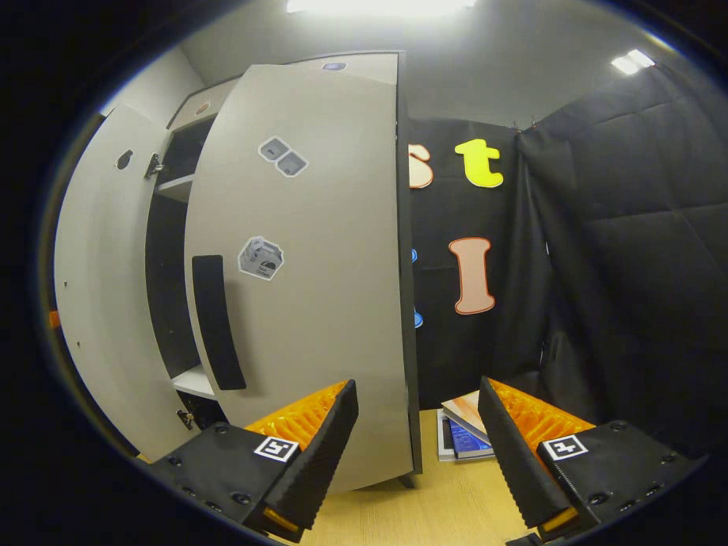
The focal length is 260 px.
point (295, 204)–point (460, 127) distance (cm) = 103.5
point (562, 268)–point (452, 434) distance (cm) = 73.4
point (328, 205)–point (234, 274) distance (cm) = 14.1
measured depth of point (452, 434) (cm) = 49.8
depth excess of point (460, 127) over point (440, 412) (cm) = 25.8
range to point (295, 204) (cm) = 27.9
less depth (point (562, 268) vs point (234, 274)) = point (234, 274)
